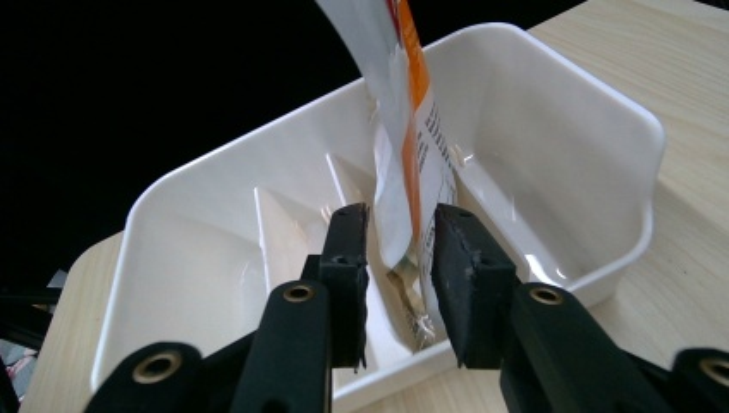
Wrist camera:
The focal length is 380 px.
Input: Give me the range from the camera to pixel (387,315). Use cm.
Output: 15.2 centimeters
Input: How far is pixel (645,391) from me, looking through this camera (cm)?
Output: 4.8 centimeters
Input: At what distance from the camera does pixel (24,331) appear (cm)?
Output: 106.4 centimeters
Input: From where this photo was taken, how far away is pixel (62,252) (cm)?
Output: 113.4 centimeters
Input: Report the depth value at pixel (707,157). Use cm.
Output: 21.4 centimeters
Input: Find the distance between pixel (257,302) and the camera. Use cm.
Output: 25.3 centimeters
